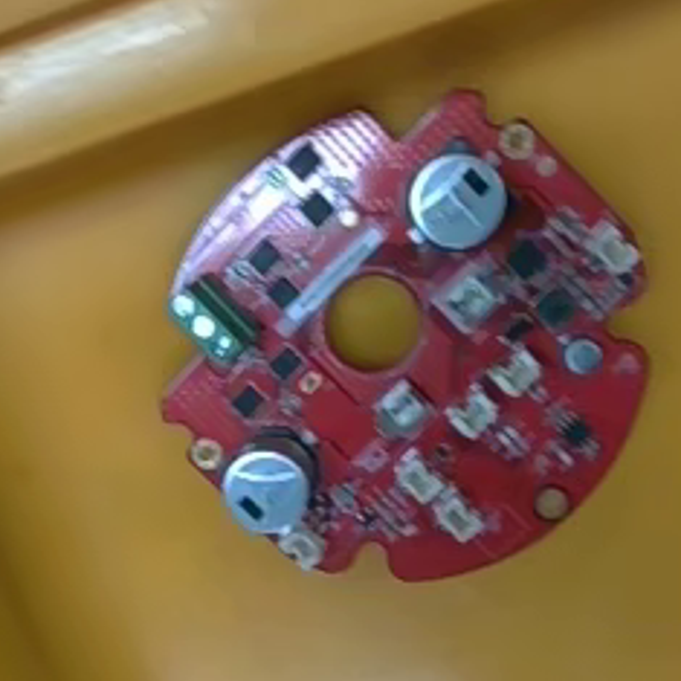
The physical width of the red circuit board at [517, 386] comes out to 9 cm.
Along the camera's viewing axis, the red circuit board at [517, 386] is 21 cm out.
